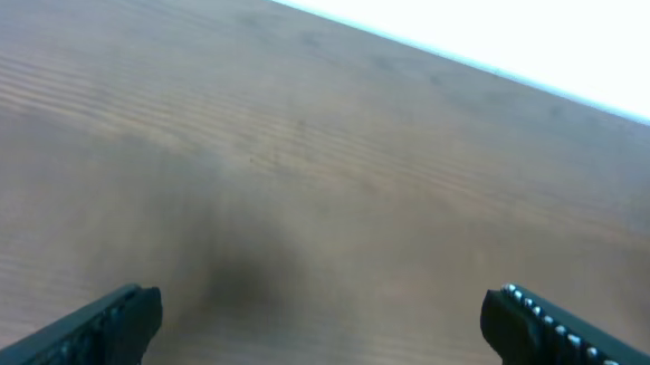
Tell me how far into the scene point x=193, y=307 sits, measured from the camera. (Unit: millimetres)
246 mm.
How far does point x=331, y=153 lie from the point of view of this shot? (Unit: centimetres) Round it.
38 cm.
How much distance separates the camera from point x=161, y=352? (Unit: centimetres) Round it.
22 cm.
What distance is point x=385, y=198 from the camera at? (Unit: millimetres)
364 mm.
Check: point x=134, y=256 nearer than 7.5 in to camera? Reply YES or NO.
NO.
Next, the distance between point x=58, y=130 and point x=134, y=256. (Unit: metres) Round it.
0.13 m.
